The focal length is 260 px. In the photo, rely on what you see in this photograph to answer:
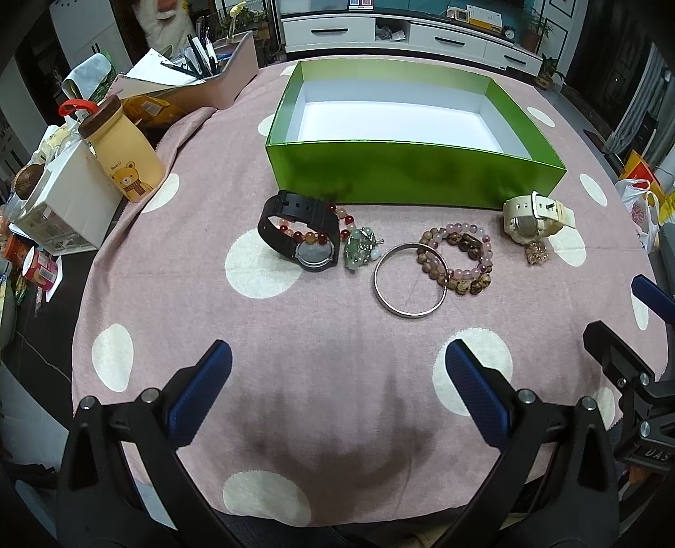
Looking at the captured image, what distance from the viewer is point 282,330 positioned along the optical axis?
0.616 ft

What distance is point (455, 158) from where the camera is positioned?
0.176 meters

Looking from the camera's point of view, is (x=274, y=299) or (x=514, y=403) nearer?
(x=514, y=403)

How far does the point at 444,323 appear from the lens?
185 mm

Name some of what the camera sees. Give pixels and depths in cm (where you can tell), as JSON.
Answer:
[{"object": "yellow bear bottle", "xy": [127, 157], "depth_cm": 20.9}, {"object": "cream watch", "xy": [534, 216], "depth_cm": 16.6}, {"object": "silver bangle", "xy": [409, 278]}, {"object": "empty green box", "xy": [413, 174], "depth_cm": 19.7}, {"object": "gold charm", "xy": [536, 252], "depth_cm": 19.6}, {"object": "white box", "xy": [67, 202]}]

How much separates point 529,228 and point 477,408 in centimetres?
20.5

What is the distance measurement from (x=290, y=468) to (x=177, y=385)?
0.417 ft

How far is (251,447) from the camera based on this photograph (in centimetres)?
14.8

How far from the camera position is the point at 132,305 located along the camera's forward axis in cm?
19.8

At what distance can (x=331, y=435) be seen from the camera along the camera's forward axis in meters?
0.153

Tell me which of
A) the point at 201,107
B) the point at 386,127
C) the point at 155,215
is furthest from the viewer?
the point at 201,107

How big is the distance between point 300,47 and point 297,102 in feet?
5.370

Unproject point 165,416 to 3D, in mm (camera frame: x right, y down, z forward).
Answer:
(-53, 46, 56)

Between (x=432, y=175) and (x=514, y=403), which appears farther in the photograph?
(x=432, y=175)

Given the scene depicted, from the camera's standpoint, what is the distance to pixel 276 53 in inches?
53.06

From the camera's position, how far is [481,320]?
0.183 metres

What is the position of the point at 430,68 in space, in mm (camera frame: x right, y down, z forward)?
(126, -269, 257)

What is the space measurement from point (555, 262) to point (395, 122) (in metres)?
0.257
